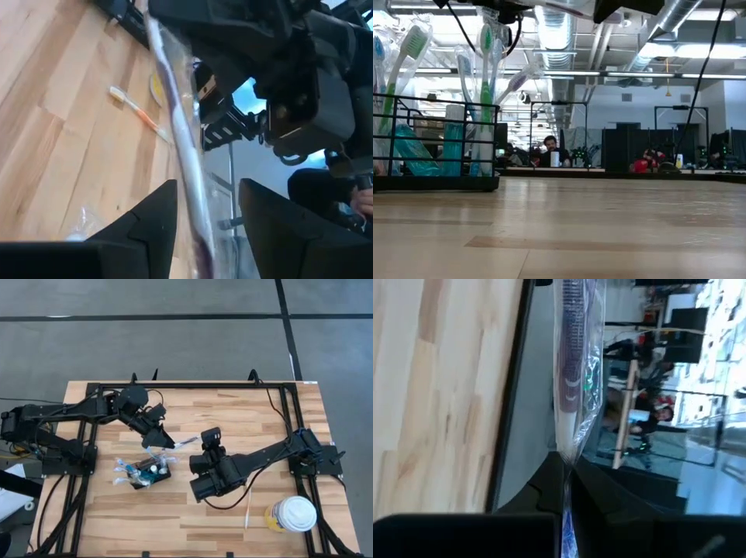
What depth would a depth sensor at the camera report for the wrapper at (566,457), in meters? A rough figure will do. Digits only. 0.1
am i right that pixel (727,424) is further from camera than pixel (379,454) yes
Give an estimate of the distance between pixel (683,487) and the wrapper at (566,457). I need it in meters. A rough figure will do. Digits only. 4.1
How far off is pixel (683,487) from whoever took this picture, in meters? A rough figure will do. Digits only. 3.7
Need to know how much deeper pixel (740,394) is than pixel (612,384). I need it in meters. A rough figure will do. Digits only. 0.5
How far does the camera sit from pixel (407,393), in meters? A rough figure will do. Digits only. 0.3
